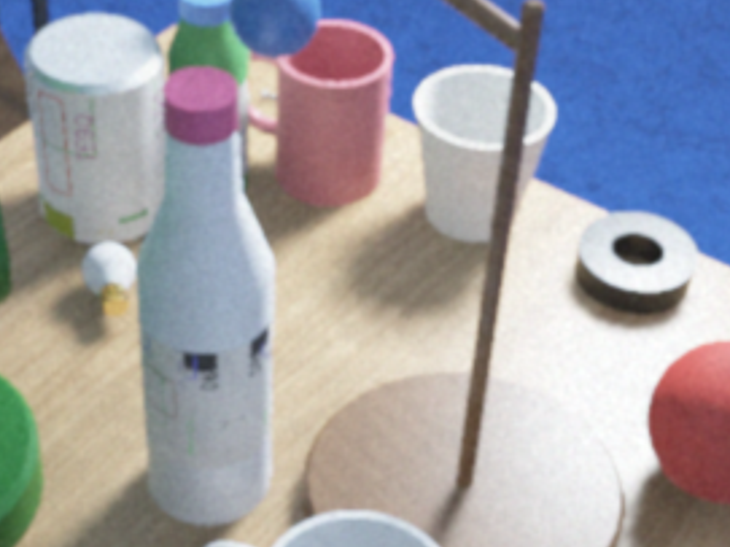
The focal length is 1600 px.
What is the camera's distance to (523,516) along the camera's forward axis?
76.2 centimetres

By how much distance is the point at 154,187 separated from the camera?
90.5cm

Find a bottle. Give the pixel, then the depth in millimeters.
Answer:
[206, 313], 675 millimeters

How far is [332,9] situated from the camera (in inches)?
112.46

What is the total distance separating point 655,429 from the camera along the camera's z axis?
77.0 centimetres

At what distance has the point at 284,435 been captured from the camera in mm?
812

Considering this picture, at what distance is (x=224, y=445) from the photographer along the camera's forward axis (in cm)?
73.1

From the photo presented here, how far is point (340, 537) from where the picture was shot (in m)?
0.684

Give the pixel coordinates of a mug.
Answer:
(329,119)
